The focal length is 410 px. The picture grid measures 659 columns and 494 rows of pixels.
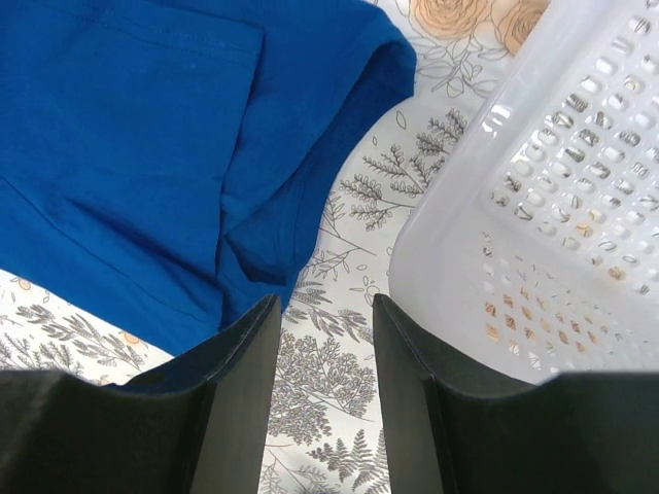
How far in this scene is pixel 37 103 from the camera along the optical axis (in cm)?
23.3

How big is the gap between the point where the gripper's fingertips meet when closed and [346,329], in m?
0.13

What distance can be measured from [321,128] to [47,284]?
0.22 metres

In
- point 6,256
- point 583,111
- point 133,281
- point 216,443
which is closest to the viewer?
point 216,443

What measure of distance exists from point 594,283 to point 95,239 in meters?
0.30

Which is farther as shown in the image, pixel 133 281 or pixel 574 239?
pixel 133 281

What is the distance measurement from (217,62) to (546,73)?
16.1cm

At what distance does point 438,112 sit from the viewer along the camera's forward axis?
0.697 ft

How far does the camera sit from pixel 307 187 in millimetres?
230

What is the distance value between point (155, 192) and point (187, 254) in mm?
41

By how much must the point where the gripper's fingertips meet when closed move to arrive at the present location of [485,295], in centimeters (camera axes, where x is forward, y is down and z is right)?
(2.4, 0.0, 6.8)

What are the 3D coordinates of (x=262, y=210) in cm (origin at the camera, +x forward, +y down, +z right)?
(23.6, -2.4, -3.9)

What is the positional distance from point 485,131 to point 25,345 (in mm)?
378

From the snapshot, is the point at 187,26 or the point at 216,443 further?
the point at 187,26

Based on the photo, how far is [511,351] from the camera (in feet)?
0.52

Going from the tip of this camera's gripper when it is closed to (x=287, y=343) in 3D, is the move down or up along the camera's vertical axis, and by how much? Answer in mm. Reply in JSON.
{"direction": "down", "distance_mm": 45}

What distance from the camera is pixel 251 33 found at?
0.663 feet

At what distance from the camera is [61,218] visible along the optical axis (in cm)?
25.7

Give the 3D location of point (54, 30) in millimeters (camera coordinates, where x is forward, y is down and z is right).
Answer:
(218, -121, -150)

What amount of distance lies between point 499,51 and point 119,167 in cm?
21.7

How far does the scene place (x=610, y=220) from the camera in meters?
0.21

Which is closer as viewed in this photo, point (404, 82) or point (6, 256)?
point (404, 82)

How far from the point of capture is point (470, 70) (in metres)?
0.20

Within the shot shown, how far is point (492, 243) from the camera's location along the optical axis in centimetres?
20.7

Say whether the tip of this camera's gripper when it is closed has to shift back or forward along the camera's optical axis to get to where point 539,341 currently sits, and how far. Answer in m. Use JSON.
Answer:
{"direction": "forward", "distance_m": 0.024}

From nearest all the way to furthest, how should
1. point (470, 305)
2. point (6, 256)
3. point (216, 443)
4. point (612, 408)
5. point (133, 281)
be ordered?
point (612, 408) < point (216, 443) < point (470, 305) < point (133, 281) < point (6, 256)

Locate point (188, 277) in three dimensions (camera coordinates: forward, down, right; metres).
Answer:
(0.256, 0.016, -0.089)
